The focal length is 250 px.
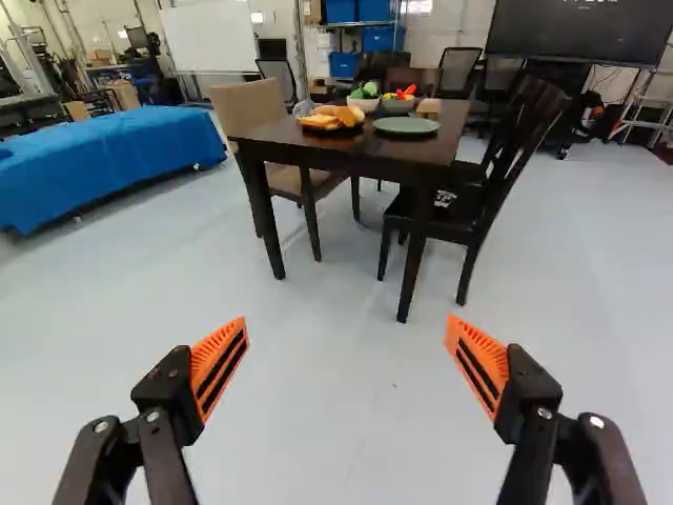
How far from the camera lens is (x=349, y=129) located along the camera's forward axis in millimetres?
956

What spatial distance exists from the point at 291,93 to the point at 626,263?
3.33 m

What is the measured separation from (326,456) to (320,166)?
92.2cm

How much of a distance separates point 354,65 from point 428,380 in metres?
4.10

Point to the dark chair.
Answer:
[510, 153]

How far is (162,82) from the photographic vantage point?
16.428 feet

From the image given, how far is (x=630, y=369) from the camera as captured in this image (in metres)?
0.94

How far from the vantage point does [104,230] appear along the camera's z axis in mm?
1718

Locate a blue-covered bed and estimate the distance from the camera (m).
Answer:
(117, 158), 1.821 m

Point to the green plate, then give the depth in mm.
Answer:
(407,126), 932 mm

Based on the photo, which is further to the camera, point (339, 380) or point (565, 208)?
point (565, 208)

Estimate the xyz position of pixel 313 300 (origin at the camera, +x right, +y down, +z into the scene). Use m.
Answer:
(-0.153, 0.184, 1.225)

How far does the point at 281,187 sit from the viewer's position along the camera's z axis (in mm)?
1286

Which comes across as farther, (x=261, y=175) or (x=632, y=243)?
(x=632, y=243)

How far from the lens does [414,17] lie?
11.285 feet

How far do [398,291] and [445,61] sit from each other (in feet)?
10.65

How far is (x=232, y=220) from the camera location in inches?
70.43

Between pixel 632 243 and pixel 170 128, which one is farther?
pixel 170 128

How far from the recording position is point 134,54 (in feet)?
15.83

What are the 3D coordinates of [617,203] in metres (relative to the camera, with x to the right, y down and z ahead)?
(2.195, -0.475, 1.963)

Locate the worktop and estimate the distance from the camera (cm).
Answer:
(317, 147), 80.6 cm
